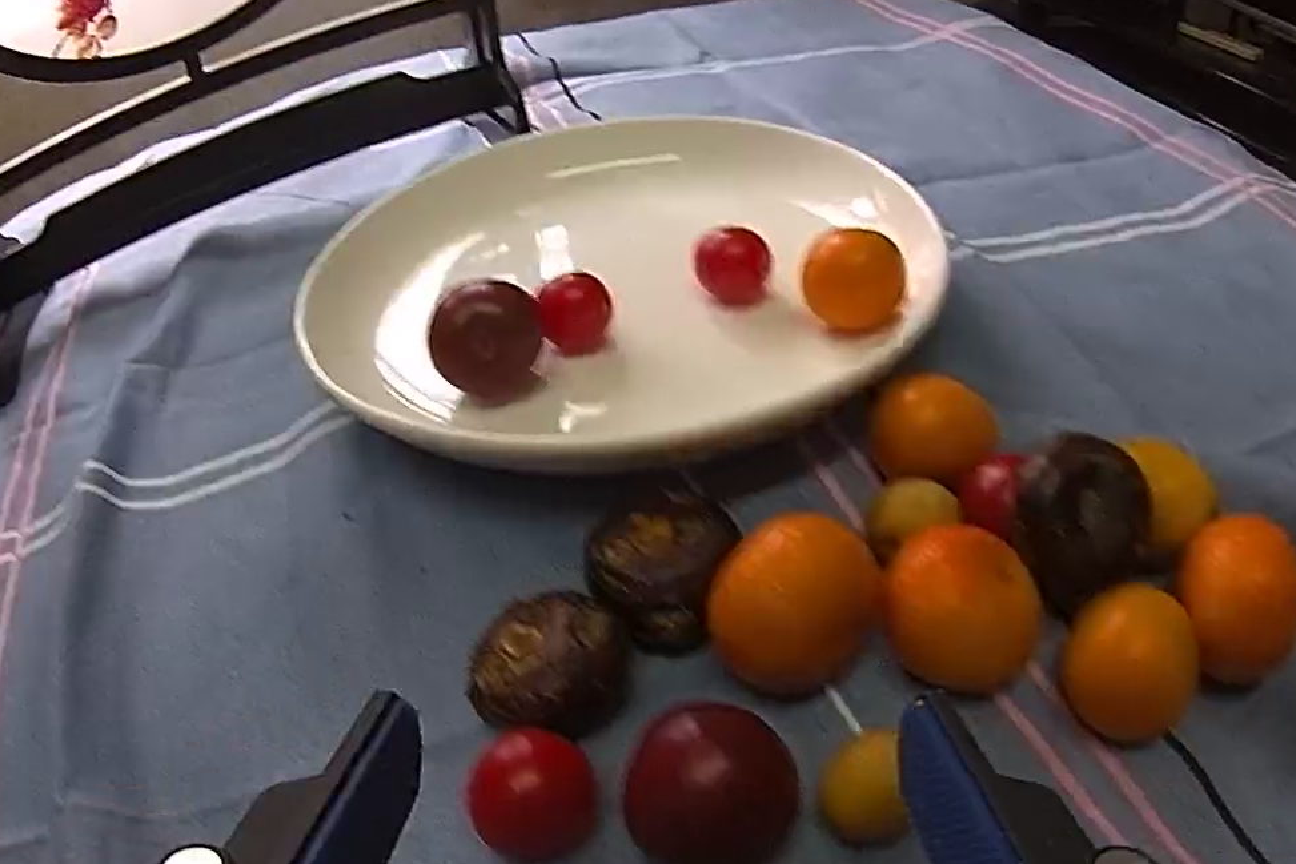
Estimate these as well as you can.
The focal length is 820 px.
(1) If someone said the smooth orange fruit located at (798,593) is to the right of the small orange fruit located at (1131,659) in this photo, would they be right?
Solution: no
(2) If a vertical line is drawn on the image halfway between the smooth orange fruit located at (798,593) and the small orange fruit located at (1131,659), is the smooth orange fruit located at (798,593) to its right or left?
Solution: left
